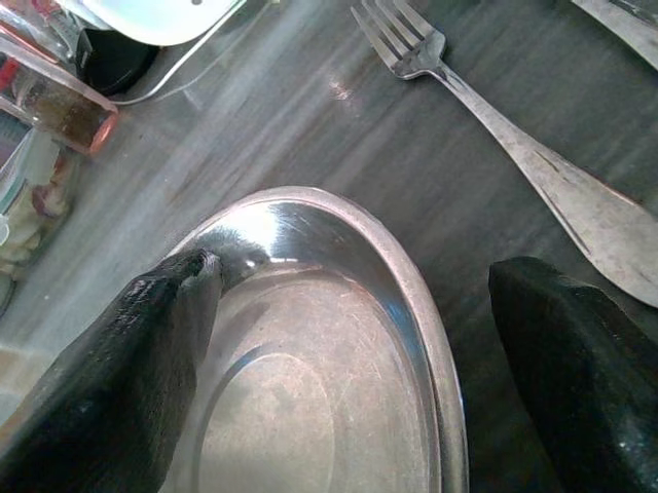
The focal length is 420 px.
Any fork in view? Yes.
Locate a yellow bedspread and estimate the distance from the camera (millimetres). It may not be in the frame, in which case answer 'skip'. skip
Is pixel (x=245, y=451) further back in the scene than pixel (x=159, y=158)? No.
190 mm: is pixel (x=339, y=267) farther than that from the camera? No.
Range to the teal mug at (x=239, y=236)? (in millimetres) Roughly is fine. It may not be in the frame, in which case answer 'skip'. skip
